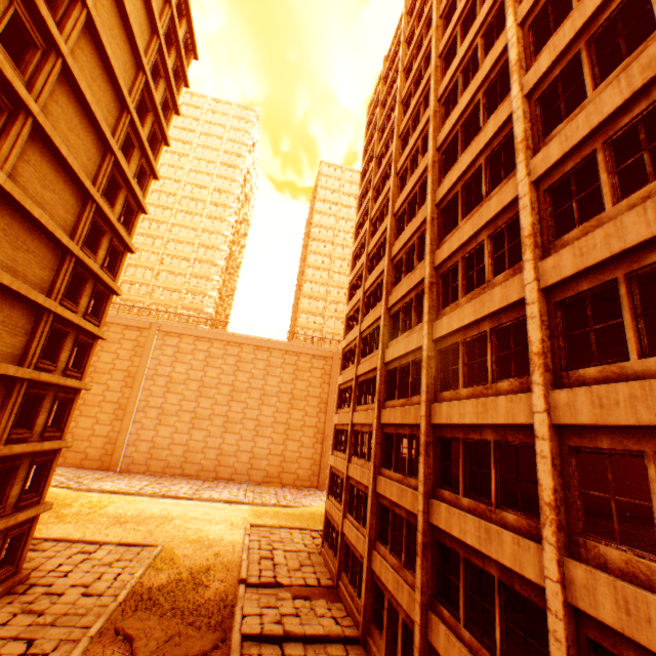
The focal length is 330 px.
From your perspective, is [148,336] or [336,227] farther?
[336,227]

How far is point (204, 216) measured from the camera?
195ft

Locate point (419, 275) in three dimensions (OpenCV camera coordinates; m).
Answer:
(4.01, -2.31, 14.35)

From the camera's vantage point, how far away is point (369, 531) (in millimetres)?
14672

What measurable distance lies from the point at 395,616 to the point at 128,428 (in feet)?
121

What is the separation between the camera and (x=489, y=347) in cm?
915

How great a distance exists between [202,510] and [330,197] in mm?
58215

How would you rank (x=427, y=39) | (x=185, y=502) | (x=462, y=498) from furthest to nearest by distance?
1. (x=185, y=502)
2. (x=427, y=39)
3. (x=462, y=498)

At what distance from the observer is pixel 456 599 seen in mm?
10758

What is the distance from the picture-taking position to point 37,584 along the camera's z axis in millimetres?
15812

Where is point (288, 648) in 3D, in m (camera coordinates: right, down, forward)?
(-1.52, 12.32, 12.62)

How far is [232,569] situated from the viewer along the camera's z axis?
19.3 m

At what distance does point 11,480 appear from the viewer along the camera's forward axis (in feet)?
47.6

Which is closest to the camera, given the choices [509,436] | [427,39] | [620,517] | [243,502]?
[509,436]

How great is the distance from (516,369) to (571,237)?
10583mm

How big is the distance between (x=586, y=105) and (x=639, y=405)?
659 cm

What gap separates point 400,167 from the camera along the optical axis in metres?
19.9

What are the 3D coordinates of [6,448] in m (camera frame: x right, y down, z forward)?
(-13.07, 4.90, 13.34)

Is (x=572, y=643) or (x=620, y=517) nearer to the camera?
(x=572, y=643)

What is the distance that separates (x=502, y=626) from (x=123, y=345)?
4673 cm

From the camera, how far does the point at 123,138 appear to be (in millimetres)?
18578

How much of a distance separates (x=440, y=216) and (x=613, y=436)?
10.4m

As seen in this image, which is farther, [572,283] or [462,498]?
[462,498]
